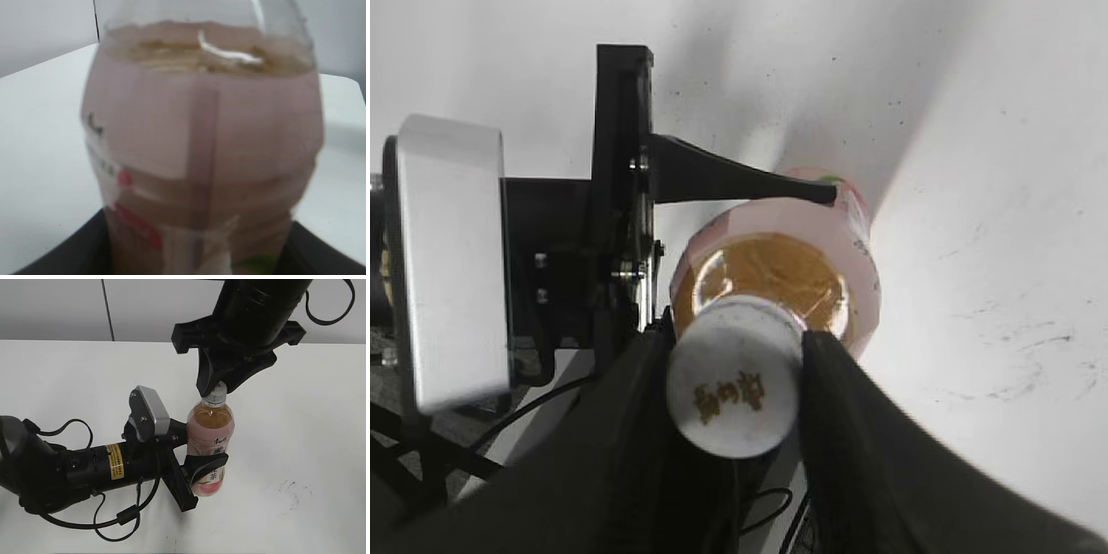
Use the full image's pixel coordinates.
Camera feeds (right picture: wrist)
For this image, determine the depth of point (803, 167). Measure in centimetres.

31.8 centimetres

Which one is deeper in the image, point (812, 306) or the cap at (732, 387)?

point (812, 306)

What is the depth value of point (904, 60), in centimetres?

29.7 centimetres

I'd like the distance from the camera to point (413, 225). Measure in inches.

5.1 inches

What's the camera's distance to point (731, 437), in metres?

0.115 metres

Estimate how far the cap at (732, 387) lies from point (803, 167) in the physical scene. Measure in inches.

8.7 inches

